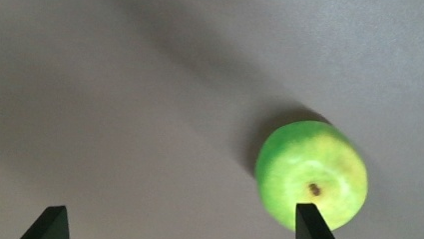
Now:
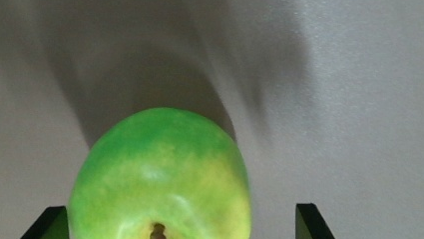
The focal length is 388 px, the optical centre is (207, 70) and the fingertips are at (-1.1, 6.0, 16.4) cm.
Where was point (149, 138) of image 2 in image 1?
[281, 143]
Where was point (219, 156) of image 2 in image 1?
[321, 132]
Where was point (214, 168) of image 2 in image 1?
[322, 139]
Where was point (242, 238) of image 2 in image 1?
[360, 168]
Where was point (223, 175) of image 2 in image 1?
[329, 140]
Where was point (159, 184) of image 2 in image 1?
[298, 160]
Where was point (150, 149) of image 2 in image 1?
[284, 147]
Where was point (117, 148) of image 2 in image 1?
[268, 156]
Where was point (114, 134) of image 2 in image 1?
[262, 152]
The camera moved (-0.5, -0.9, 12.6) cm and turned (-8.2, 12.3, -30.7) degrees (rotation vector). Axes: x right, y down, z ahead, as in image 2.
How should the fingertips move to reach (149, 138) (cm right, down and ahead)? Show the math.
Same point in image 1: (281, 143)
Lens distortion: small
With the camera's turn undone = (281, 143) rotated by (8.2, -12.3, 30.7) degrees = (168, 94)
Disparity in y = 94 - 138 = -44 px
Pixels from centre = 94 - 70 = 24 px
Depth = (focal length * move down - pixels from centre * move ahead) / disparity = (388 * (-0.9) - 24 * 12.6) / (-44) = (-349.2 - 302.4) / (-44) = -651.6 / (-44) = 14.8 cm
Right of the camera = (x - centre x) * depth / focal length = (149 - 207) * 14.8 / 388 = -2.2 cm
Down from the camera = (y - centre y) * depth / focal length = (138 - 70) * 14.8 / 388 = 2.6 cm
Offset = (right, down, depth) - fingertips = (-2.2, 2.6, 14.8) - (-1.1, 6.0, 16.4) = (-1.1, -3.4, -1.6) cm
Would the fingertips close on that exact spot? no
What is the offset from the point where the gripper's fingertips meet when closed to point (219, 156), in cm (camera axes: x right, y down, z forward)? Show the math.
Same point in image 1: (321, 132)
Lens distortion: small
With the camera's turn undone = (321, 132) rotated by (8.2, -12.3, 30.7) degrees = (206, 103)
Disparity in y = 103 - 156 = -53 px
Pixels from centre = 103 - 70 = 33 px
Depth = (focal length * move down - pixels from centre * move ahead) / disparity = (388 * (-0.9) - 33 * 12.6) / (-53) = (-349.2 - 415.8) / (-53) = -765 / (-53) = 14.4 cm
Right of the camera = (x - centre x) * depth / focal length = (219 - 207) * 14.4 / 388 = 0.4 cm
Down from the camera = (y - centre y) * depth / focal length = (156 - 70) * 14.4 / 388 = 3.2 cm
Offset = (right, down, depth) - fingertips = (0.4, 3.2, 14.4) - (-1.1, 6.0, 16.4) = (1.5, -2.8, -2.0) cm
Would the fingertips close on that exact spot? no
